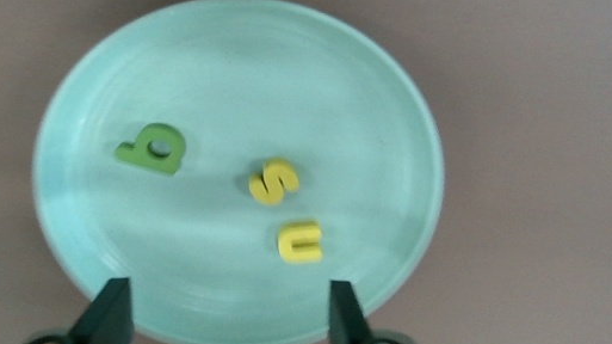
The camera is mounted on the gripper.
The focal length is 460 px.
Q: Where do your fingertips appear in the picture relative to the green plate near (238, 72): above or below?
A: below
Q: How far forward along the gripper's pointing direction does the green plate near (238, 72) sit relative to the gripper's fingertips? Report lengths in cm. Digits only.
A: 7
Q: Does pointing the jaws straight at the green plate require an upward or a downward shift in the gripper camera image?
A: up
